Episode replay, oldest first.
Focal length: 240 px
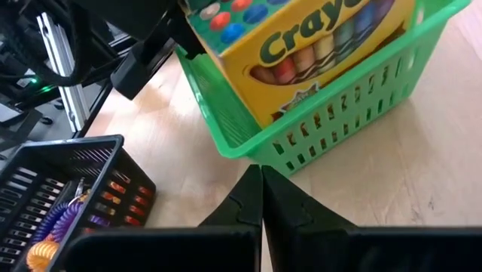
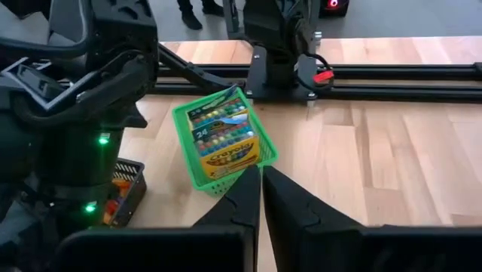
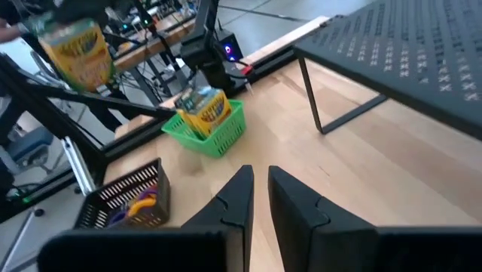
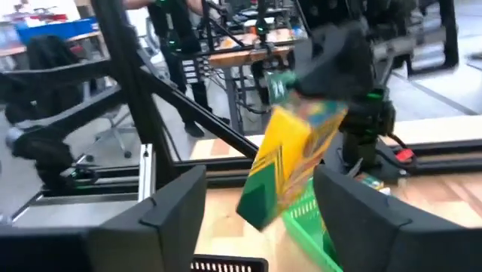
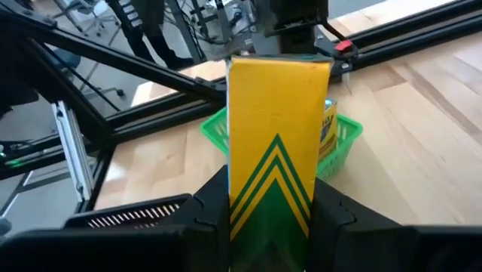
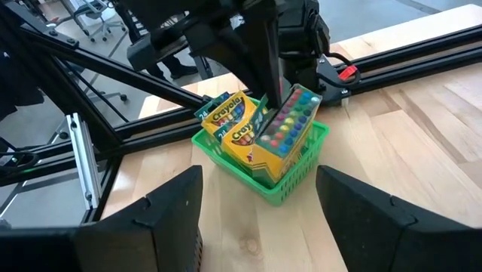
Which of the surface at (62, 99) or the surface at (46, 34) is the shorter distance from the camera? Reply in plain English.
I'd say the surface at (46, 34).
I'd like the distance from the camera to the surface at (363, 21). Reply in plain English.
The camera is 236.7 cm from the surface at (363, 21).
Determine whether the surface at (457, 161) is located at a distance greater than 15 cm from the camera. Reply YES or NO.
YES.
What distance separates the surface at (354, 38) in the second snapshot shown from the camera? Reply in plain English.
52.5 cm, roughly.
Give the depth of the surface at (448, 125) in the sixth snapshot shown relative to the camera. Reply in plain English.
Roughly 31.3 cm from the viewpoint.
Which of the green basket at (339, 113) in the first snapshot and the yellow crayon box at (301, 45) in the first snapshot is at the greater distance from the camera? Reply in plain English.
The more distant is the green basket.
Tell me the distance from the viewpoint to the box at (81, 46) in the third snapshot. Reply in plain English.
34.5 cm.
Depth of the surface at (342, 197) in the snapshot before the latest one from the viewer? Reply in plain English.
About 7.4 cm from the camera.
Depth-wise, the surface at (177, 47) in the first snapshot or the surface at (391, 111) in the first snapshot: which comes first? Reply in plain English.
The surface at (391, 111) in the first snapshot, it seems.
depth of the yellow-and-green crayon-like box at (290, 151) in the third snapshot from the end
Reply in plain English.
Its depth is about 16.1 cm.
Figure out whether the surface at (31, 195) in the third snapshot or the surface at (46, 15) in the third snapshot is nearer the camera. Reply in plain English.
That would be the surface at (46, 15) in the third snapshot.
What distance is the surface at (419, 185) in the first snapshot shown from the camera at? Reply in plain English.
That's 10.9 cm.
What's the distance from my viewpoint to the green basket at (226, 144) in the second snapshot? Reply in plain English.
Close to 27.2 cm.
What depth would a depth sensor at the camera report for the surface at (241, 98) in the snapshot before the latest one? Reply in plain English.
It's roughly 6.8 cm from the lens.
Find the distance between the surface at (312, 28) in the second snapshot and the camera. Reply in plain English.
It's 36.8 cm away.
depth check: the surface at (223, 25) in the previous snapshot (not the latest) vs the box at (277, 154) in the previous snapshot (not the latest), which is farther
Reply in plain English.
The surface at (223, 25) in the previous snapshot (not the latest) sits farther back.
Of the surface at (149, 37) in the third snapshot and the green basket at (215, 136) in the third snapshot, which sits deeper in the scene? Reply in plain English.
The surface at (149, 37) in the third snapshot is farther.
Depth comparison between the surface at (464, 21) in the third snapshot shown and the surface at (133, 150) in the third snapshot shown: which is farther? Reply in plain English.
That's the surface at (133, 150) in the third snapshot shown.
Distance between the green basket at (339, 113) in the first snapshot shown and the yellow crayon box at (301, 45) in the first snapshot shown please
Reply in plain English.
Straight line: 4.1 cm.
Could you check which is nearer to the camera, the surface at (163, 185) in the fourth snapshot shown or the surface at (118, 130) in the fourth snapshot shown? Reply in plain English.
The surface at (163, 185) in the fourth snapshot shown is closer.
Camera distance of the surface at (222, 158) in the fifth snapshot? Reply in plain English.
Looks like 33.5 cm.
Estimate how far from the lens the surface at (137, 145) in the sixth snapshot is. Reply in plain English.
44.2 cm from the camera.
